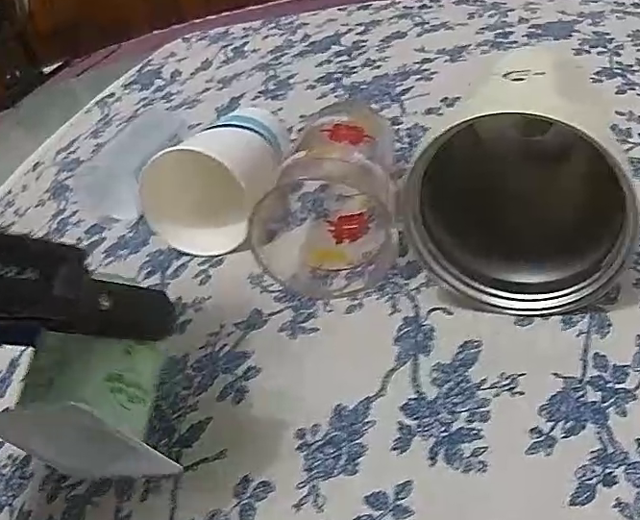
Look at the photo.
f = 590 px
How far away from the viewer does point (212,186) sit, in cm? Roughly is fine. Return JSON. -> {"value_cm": 32}
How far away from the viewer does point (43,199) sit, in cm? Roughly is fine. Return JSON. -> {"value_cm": 52}
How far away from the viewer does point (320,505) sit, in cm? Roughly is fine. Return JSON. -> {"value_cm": 20}
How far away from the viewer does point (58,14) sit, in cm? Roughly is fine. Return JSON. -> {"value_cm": 179}
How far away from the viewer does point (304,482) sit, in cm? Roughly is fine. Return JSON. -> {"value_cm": 21}
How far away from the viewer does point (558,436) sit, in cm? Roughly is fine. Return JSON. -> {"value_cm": 19}
